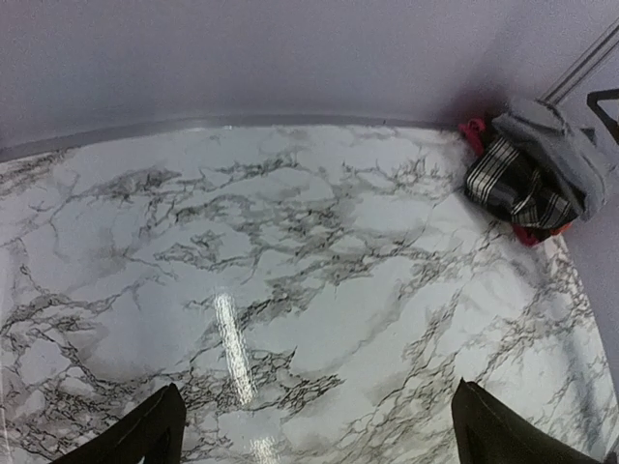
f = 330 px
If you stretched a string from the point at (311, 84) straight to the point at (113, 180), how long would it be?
That's roughly 27.3 cm.

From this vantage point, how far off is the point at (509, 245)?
46.4 cm, roughly.

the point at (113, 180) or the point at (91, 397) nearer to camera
The point at (91, 397) is in front.

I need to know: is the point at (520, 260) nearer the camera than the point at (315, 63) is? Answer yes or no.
no

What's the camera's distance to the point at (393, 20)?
32.5 cm from the camera.

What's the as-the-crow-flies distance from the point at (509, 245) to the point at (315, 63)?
Roughly 39.8 cm.

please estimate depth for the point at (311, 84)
That's 39.9 cm.

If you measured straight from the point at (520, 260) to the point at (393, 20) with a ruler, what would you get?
approx 40.5 cm

